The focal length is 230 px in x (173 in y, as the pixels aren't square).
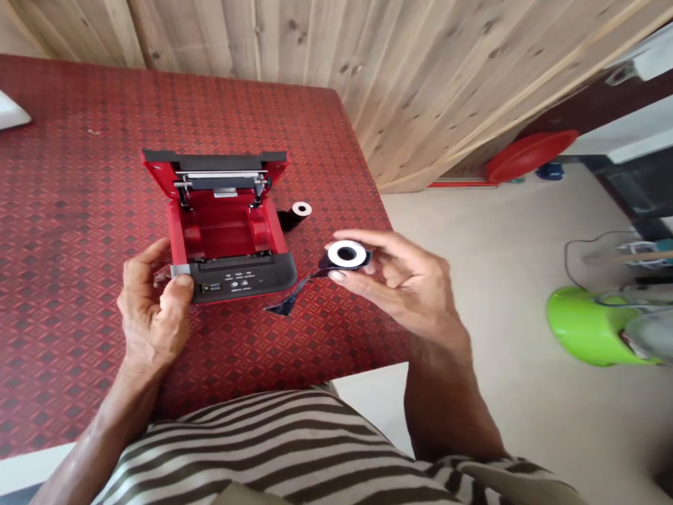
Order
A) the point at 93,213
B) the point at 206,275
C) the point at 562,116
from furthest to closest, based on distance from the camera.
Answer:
the point at 562,116
the point at 93,213
the point at 206,275

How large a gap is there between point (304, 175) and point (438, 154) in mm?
1021

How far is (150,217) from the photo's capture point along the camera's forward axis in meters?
0.257

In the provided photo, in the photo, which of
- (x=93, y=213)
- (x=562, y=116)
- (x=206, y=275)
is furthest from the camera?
(x=562, y=116)

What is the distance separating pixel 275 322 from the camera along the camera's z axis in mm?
300

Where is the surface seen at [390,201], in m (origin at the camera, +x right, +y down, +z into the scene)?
(0.328, -0.448, 1.649)

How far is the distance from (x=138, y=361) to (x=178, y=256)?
12.5 centimetres

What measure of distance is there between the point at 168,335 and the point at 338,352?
23.7 centimetres

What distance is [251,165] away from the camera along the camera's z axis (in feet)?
0.589

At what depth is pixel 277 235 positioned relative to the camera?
0.811 ft

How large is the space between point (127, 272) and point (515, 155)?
2241 mm

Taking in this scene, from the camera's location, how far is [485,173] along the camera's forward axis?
6.193 ft

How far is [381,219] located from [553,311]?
213.0 centimetres

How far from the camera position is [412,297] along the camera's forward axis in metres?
0.213

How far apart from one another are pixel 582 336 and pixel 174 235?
2791mm

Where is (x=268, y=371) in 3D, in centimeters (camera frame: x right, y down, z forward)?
(-8.7, 20.1, 27.6)

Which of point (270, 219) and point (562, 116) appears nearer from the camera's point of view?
point (270, 219)

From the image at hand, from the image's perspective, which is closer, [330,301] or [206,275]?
[206,275]

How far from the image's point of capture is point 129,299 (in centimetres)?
15.5

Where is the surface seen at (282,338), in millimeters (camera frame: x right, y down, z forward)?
(-74, 154, 297)

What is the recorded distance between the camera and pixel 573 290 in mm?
2177

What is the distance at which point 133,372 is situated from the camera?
15.6 cm

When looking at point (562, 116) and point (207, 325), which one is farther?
point (562, 116)
